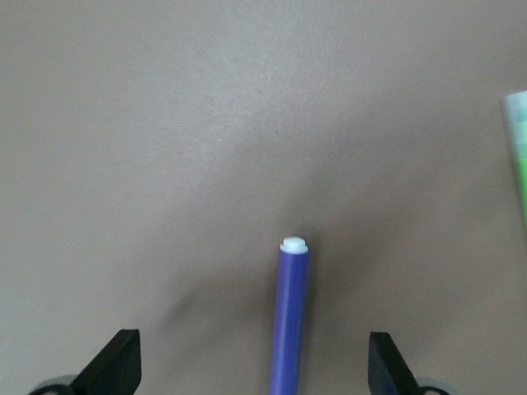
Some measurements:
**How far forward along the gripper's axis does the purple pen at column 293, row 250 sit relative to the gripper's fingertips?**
4.4 centimetres

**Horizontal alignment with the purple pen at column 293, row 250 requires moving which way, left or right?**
right

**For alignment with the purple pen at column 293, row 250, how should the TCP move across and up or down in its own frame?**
1.7 centimetres right / 2.9 centimetres up

